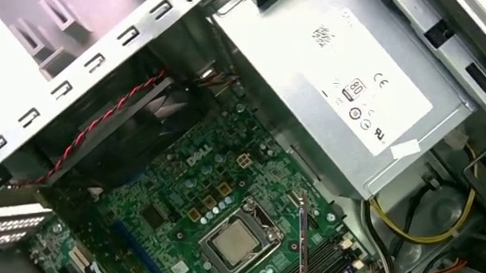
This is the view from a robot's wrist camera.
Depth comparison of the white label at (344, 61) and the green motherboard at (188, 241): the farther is the green motherboard.
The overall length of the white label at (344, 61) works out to eight centimetres.
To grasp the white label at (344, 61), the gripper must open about four centimetres.
